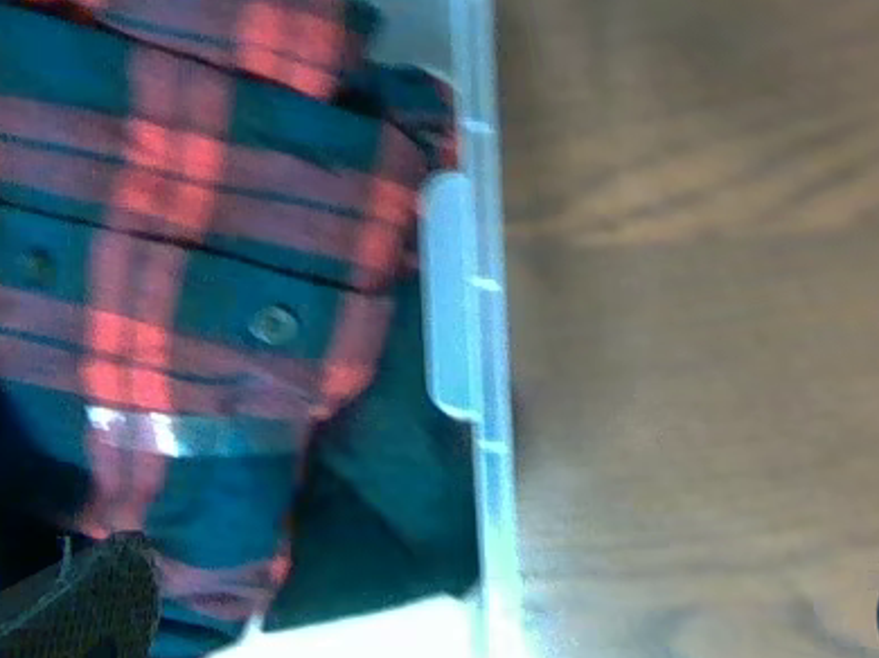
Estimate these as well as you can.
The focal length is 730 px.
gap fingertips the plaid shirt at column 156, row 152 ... 7.5 inches.
